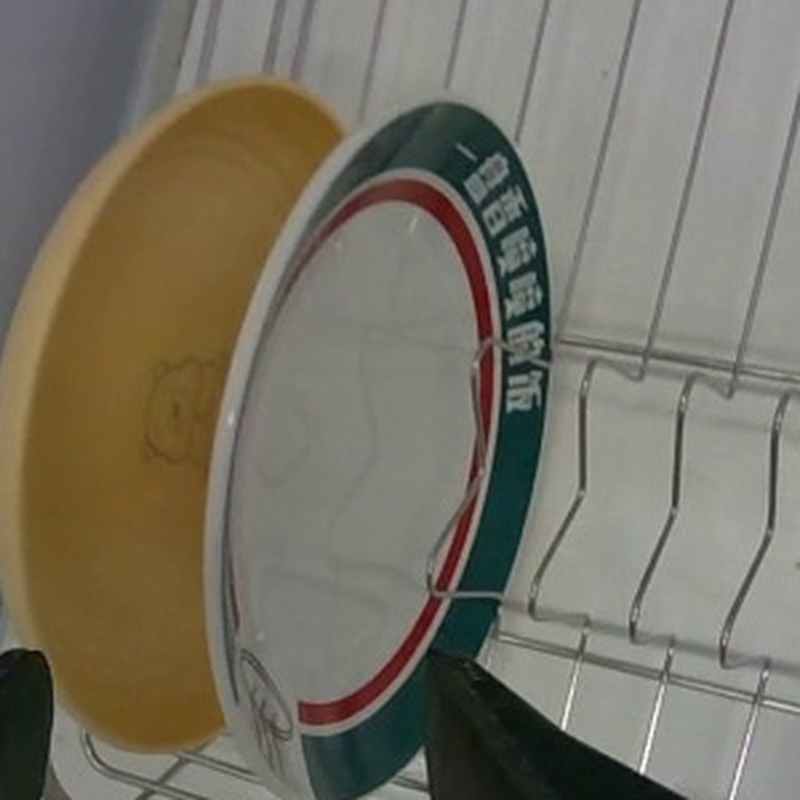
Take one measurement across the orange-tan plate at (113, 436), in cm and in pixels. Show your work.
True span ≈ 16.0 cm
Opposite edges: (76, 718), (201, 90)
Span in pixels = √((201 - 76)² + (718 - 90)²) = 640 px
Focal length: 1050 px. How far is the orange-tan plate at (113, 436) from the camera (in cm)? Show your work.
Distance = focal length × true span / span in pixels = 1050 × 16.0 / 640 = 26.2 cm
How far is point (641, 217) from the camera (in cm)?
37.8
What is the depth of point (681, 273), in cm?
37.4
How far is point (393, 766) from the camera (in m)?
0.316
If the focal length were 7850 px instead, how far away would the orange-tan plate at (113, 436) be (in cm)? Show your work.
Distance = focal length × true span / span in pixels = 7850 × 16.0 / 640 = 196.2 cm
